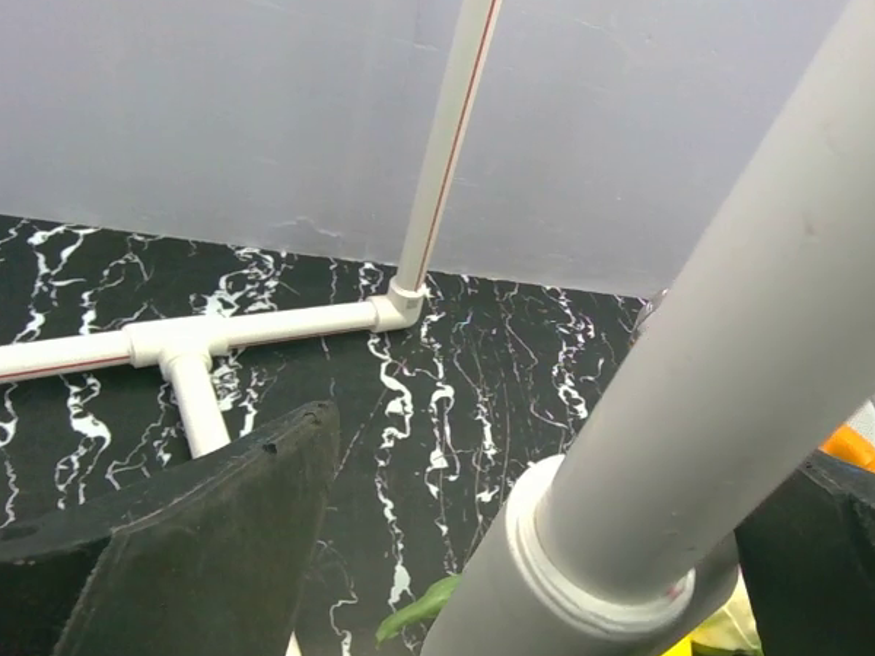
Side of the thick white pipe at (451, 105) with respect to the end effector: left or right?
Left

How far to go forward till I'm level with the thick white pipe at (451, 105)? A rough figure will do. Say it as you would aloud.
Three hundred thirty-nine millimetres

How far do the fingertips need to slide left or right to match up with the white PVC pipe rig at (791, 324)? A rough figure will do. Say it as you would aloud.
Twenty-eight millimetres right

